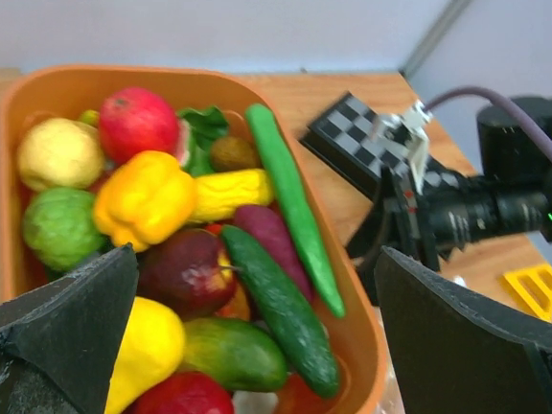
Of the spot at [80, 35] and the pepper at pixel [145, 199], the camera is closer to the pepper at pixel [145, 199].
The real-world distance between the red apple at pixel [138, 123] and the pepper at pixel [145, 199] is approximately 2.6 inches.
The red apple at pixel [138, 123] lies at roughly 13.0 inches from the camera.
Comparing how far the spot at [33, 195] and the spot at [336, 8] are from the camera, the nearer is the spot at [33, 195].
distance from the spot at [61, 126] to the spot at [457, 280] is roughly 23.4 inches
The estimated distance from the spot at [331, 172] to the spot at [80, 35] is 17.0 inches.
